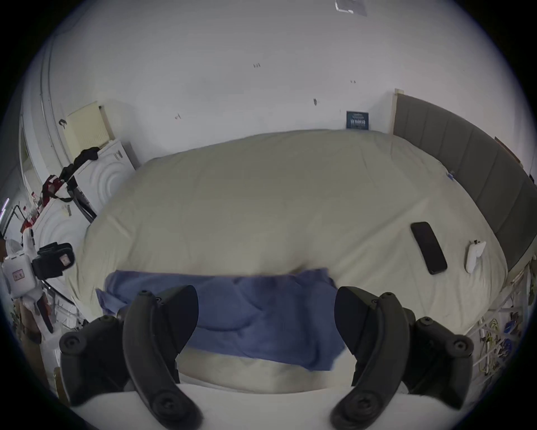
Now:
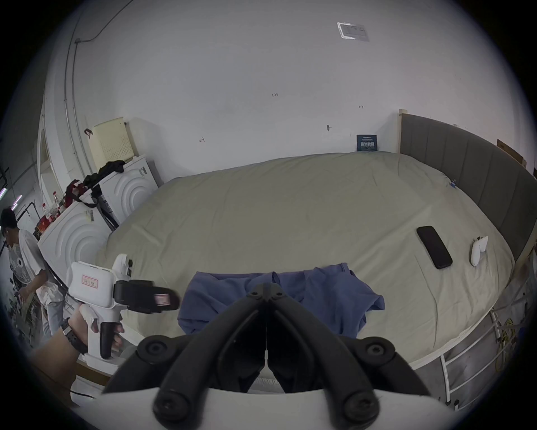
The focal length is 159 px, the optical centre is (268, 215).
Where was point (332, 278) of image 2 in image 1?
[308, 290]
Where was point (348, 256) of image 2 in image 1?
[331, 255]
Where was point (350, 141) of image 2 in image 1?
[339, 117]
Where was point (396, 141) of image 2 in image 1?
[389, 122]
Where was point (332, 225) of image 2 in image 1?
[314, 216]
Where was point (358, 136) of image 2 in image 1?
[348, 113]
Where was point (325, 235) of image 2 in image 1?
[305, 228]
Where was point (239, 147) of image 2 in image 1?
[217, 123]
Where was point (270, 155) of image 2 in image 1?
[251, 131]
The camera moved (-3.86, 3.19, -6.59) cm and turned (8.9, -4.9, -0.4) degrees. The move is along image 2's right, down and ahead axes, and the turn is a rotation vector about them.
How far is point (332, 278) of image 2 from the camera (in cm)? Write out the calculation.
In image 1: (308, 290)
Lens distortion: too large to triangulate
Depth ≈ 25.5 cm
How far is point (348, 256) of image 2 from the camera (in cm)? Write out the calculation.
In image 1: (331, 255)
Lens distortion: too large to triangulate
Depth ≈ 34.3 cm
